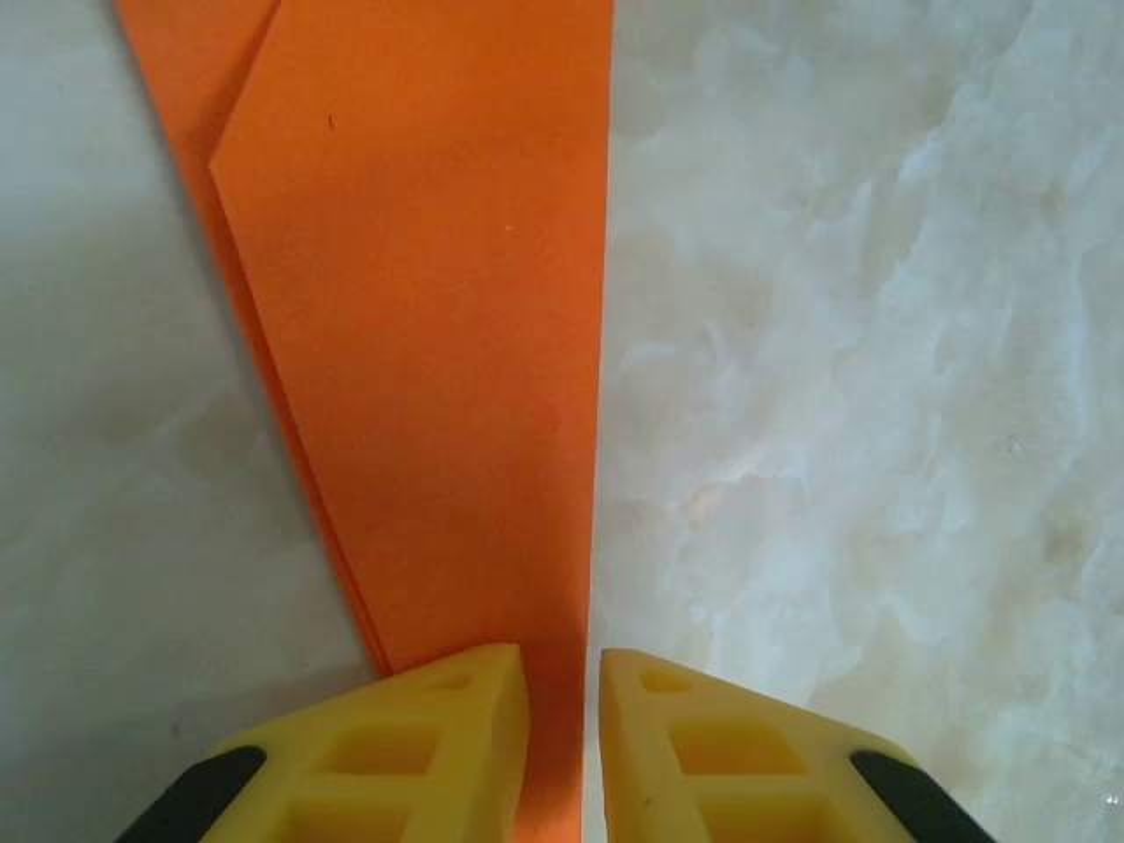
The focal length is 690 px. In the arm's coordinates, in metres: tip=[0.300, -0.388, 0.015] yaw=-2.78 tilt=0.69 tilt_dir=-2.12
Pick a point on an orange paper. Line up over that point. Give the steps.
Orange paper: pixel (441, 317)
Spot straight below the gripper: (549, 675)
Gap right in the picture: about -0.016 m
Gap up in the picture: about 0.048 m
Picture right, in the arm's axes = (cos(yaw), sin(yaw)) = (cos(-2.78), sin(-2.78)) = (-0.935, -0.354)
Picture up, in the arm's axes = (-sin(yaw), cos(yaw)) = (0.354, -0.935)
Move = gap right * picture right + gap up * picture up = -0.016 * (-0.935, -0.354) + 0.048 * (0.354, -0.935) = (0.032, -0.039) m
Goal = tip + move = (0.300, -0.388) + (0.032, -0.039) = (0.332, -0.427) m
Length of the move = sqrt(0.032^2 + (-0.039)^2) = 0.050 m
Already lined up (within 0.02 m)? 0.050 >= 0.02, so no
